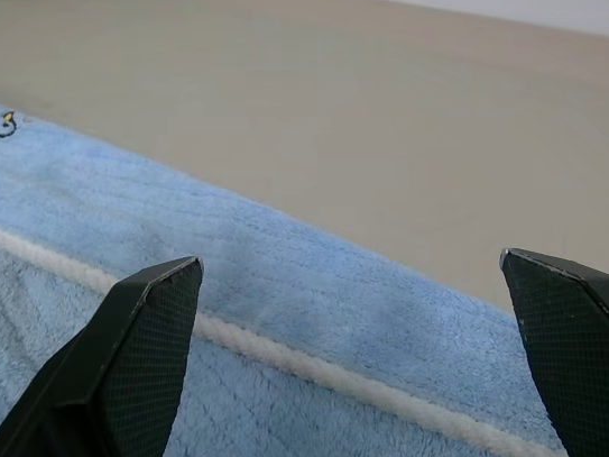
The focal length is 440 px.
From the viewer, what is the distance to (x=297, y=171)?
239mm

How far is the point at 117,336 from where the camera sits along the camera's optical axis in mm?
65

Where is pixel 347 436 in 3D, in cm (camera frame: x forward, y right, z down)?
(12.1, 1.2, 5.8)

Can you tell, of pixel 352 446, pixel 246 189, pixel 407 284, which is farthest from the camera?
pixel 246 189

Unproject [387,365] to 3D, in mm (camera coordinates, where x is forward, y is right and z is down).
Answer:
(138, 26, 43)

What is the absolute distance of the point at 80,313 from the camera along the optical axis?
15.8cm

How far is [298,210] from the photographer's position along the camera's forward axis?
0.687ft

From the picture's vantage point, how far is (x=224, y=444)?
0.389 feet

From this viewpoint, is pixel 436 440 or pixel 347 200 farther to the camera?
pixel 347 200

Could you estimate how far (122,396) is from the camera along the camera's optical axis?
0.209 feet

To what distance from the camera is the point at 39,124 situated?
0.28m

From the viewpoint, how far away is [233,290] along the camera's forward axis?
0.16 m

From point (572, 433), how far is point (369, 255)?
0.11 metres

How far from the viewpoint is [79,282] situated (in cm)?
16.9

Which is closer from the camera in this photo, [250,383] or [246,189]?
[250,383]

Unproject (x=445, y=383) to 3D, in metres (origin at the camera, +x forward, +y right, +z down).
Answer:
(0.132, 0.043, 0.047)

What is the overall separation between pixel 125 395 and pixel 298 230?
133mm

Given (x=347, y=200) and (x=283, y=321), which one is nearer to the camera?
(x=283, y=321)

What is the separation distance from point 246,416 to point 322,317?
4.3 cm

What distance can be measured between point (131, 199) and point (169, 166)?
3.8 centimetres

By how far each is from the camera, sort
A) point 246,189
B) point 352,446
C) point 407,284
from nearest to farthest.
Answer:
point 352,446 < point 407,284 < point 246,189

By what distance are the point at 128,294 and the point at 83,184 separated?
0.17 meters

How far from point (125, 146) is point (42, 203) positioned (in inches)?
2.76
